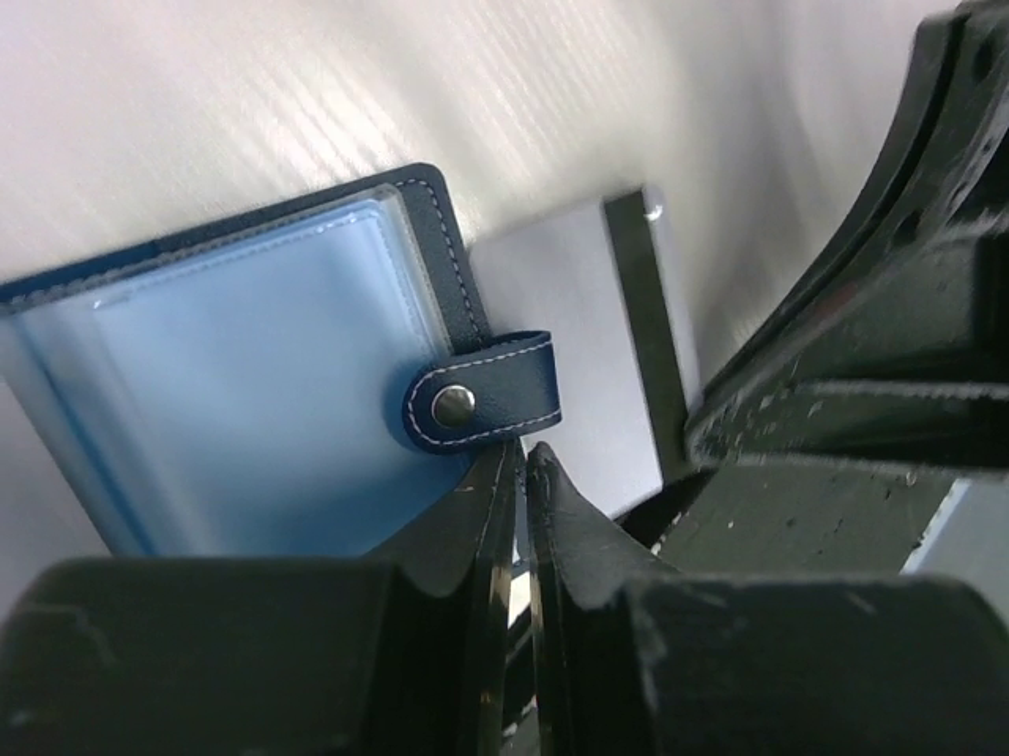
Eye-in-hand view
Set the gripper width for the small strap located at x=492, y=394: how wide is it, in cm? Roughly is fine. 2
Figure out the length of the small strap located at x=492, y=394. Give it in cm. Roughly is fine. 4
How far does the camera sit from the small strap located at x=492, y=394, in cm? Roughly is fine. 13
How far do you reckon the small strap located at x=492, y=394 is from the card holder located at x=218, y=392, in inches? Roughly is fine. 2
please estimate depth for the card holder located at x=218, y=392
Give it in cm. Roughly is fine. 11
